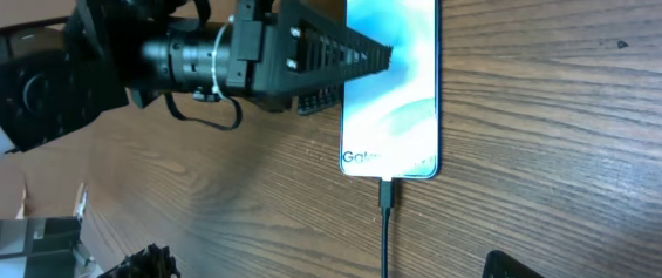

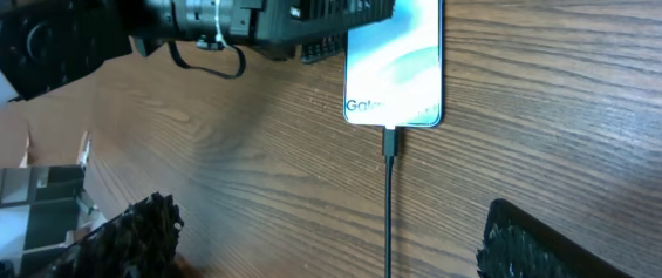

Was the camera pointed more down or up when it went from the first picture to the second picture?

down

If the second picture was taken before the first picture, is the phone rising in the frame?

no

